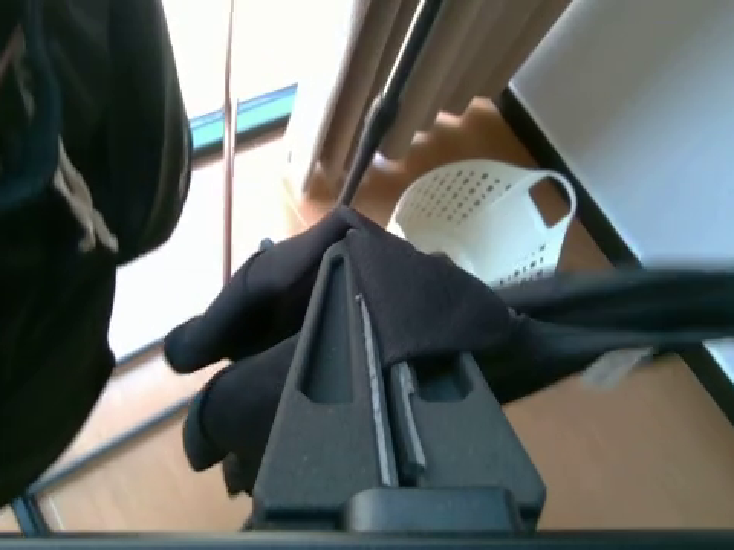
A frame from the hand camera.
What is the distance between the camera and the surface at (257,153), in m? 1.51m
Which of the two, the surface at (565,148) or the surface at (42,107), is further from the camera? The surface at (565,148)
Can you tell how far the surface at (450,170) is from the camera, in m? 1.27m
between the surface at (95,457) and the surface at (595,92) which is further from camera The surface at (595,92)
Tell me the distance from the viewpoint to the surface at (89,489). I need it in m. 1.10m
